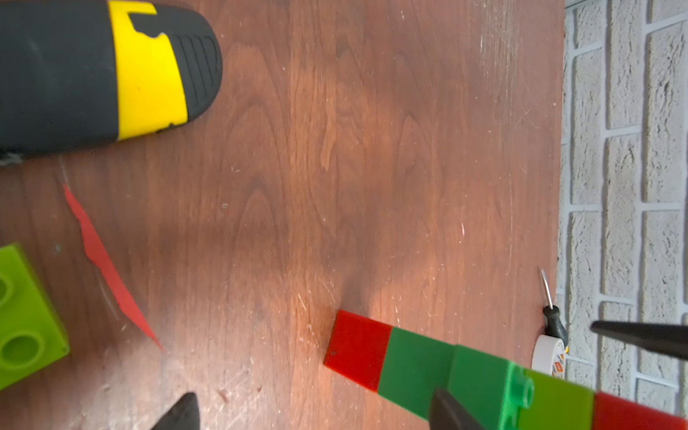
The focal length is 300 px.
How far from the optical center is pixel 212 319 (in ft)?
0.413

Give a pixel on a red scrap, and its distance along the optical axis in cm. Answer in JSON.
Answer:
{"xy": [107, 267], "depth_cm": 9.9}

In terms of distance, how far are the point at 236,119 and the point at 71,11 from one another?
0.204 feet

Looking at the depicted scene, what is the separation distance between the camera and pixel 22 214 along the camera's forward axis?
0.276 ft

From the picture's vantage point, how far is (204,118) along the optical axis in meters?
0.124

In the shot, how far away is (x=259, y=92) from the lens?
0.472 ft

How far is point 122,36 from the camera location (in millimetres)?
90

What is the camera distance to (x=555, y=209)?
551 millimetres

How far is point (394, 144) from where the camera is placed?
0.727 ft

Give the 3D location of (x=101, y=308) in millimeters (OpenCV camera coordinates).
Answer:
(-85, 30, 98)

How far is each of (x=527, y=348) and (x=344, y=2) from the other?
0.478m

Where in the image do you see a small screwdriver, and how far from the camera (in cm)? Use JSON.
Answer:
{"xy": [553, 323], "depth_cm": 50.8}

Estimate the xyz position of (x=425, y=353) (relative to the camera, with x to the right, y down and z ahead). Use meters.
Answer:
(0.035, 0.057, 0.134)

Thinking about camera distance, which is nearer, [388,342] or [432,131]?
[388,342]

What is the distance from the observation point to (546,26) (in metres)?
0.499

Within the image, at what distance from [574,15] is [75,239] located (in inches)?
31.82

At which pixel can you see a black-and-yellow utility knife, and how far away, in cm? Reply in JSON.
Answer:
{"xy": [32, 75], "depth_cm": 7.5}

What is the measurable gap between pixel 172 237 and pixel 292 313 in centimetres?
7.1

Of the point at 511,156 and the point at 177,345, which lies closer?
the point at 177,345

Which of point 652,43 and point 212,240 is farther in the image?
point 652,43
